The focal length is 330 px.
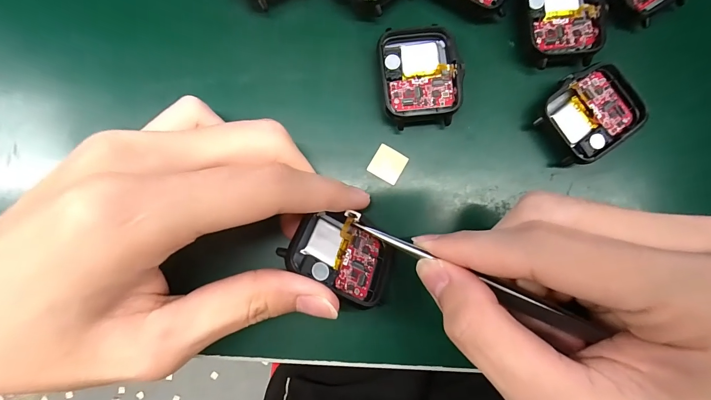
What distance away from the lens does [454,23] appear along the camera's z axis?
0.545 ft

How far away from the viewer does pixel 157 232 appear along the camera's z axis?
0.091m

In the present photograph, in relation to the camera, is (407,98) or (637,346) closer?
(637,346)

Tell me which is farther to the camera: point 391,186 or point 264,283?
point 391,186

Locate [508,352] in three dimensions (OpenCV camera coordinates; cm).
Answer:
(4.9, 4.9, 10.4)

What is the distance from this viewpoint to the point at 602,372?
99 mm

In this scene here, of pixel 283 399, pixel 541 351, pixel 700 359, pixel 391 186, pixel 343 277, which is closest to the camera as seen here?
pixel 700 359

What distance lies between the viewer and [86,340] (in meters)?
0.100

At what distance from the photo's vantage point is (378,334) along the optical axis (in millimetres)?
154

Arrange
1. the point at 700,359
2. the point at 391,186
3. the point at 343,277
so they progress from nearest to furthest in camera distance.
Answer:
the point at 700,359 → the point at 343,277 → the point at 391,186

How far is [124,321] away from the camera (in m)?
0.105

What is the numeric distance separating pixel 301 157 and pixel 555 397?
0.387ft

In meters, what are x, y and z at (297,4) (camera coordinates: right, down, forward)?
(-0.029, -0.098, 0.164)

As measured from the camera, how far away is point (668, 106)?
10.15 inches

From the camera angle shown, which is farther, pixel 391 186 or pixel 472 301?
pixel 391 186

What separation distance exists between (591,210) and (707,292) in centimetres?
3.6

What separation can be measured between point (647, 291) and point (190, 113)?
0.548ft

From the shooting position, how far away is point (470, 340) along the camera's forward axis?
10.9 cm

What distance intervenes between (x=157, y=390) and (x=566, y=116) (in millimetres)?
1082

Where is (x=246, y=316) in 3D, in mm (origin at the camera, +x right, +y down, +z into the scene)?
(-39, 42, 117)

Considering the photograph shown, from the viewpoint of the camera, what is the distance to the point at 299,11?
0.539 ft

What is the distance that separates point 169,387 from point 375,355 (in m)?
0.961

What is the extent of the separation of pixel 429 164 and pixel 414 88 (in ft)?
0.121
